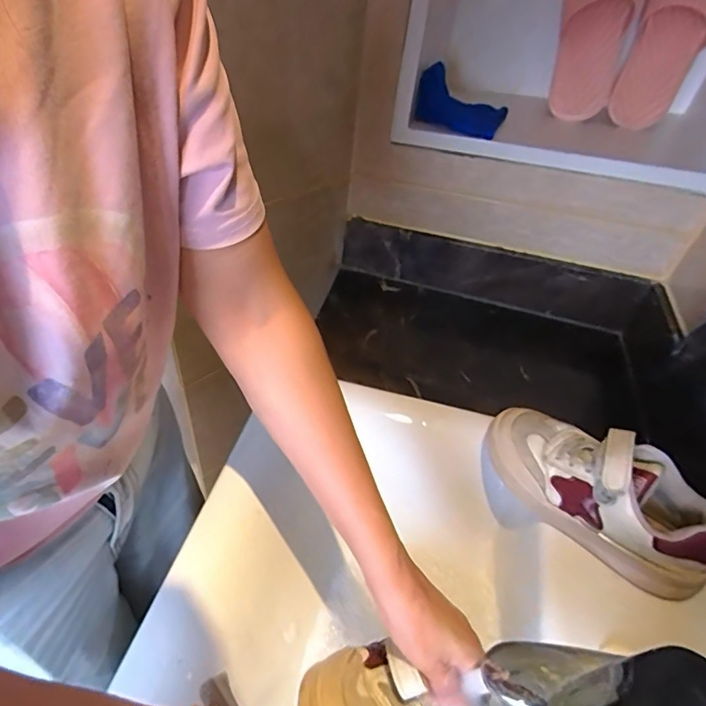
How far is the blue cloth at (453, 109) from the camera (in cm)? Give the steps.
Edges: (417, 87), (507, 115)
Actual size ≈ 14.8 cm
Size in pixels = √((507 - 417)² + (115 - 87)²) = 94 px
Focal length ≈ 470 px
Distance from the camera = focal length × actual size / size in pixels = 470 × 14.8 / 94 = 74.0 cm
